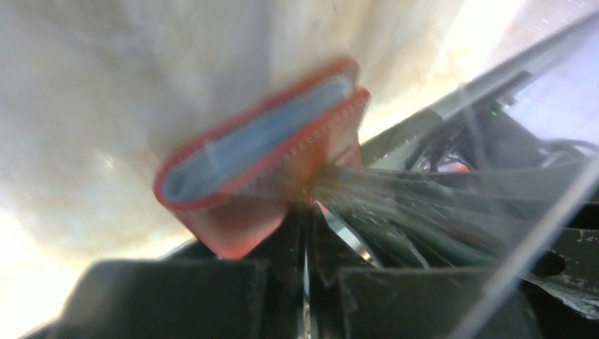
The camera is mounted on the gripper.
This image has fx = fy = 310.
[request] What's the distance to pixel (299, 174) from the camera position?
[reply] about 11.3 centimeters
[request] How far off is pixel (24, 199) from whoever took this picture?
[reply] about 6.5 centimeters
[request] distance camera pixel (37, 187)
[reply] about 6.5 centimeters
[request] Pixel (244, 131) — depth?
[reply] about 9.3 centimeters
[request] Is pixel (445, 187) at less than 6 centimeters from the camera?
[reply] no
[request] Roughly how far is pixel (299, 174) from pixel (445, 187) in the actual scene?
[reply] about 5.1 centimeters
